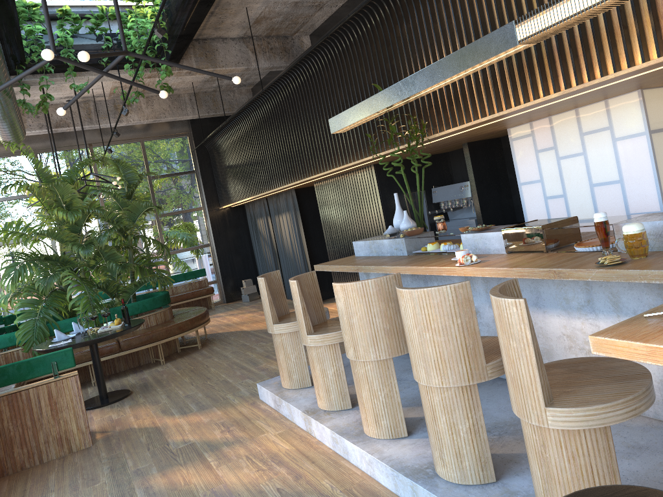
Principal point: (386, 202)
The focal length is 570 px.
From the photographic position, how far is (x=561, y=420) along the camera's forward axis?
2.05 metres

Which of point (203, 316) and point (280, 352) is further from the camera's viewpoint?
point (203, 316)

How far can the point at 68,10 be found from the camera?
23.9 ft

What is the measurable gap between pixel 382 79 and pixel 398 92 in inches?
53.8

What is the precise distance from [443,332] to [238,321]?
300 inches

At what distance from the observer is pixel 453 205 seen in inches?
293

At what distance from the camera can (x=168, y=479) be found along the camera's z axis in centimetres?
386

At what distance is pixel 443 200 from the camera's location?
7451 mm

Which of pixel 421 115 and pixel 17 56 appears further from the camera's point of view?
pixel 17 56

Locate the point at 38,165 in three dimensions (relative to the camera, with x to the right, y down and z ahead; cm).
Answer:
(-482, -51, 796)

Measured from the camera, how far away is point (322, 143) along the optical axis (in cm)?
751

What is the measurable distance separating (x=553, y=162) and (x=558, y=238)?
7.35 ft

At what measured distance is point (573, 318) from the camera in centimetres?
342

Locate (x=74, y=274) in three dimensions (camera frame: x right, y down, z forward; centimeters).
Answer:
(-424, 97, 780)

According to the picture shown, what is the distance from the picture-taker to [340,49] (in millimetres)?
6515

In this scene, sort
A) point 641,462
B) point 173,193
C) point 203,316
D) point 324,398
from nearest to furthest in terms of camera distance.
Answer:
point 641,462 < point 324,398 < point 203,316 < point 173,193

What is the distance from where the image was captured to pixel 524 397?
216 cm

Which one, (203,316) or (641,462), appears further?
(203,316)

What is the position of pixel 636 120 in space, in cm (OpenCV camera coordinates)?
(203, -66, 466)

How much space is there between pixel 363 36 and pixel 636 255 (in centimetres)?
416

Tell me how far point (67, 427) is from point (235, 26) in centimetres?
572

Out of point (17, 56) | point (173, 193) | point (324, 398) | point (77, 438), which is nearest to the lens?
point (324, 398)

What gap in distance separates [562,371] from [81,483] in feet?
11.8
